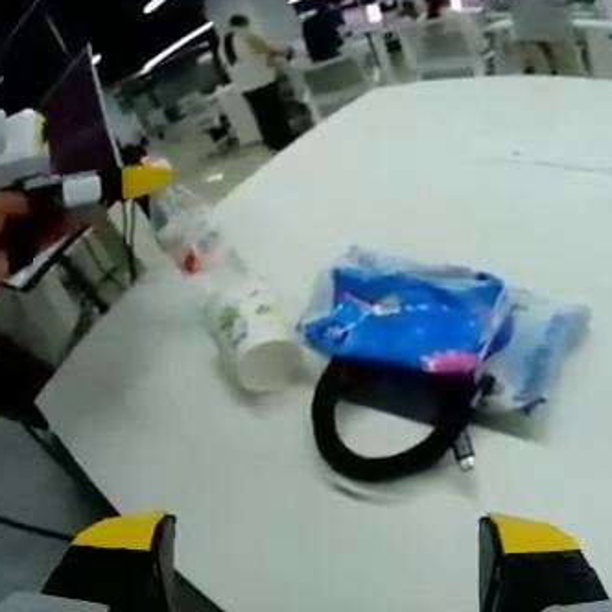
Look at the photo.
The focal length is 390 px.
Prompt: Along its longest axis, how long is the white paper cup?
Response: I'd put the white paper cup at 10.0 centimeters.

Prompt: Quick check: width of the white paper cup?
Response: It's about 5.9 centimeters across.

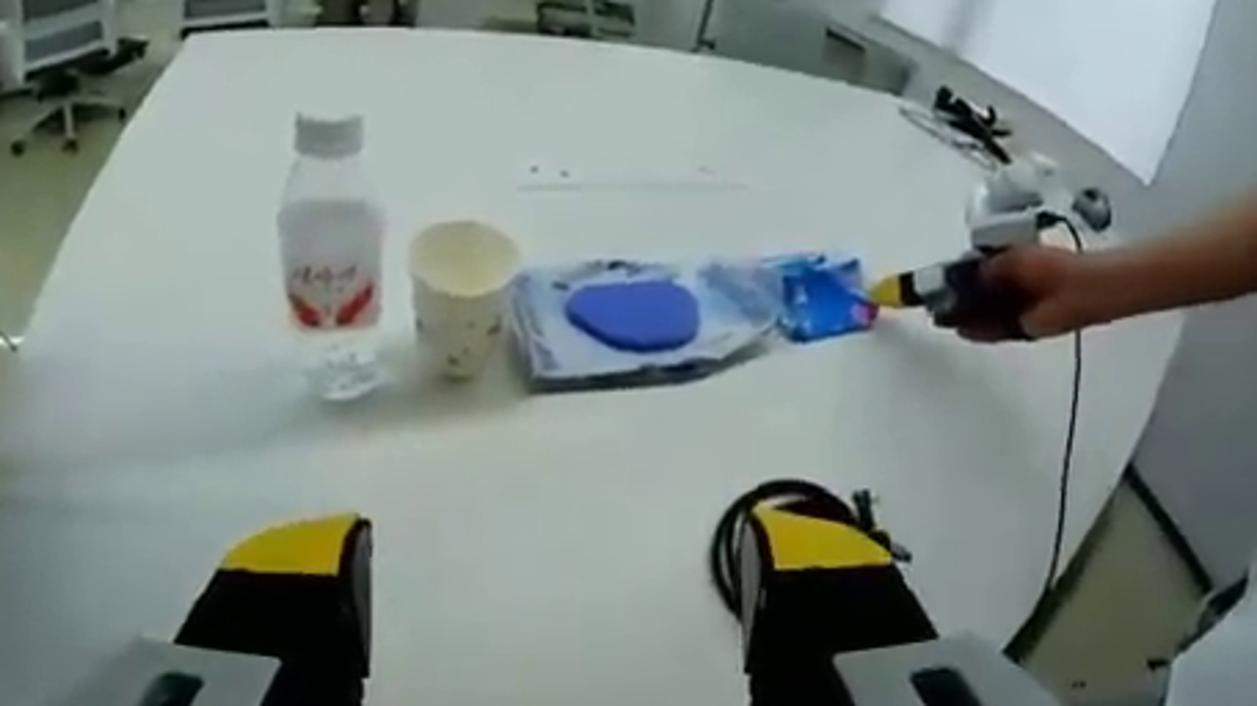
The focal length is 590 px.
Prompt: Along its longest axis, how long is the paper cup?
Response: I'd put the paper cup at 10.0 centimeters.

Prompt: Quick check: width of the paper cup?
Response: It's about 5.2 centimeters across.

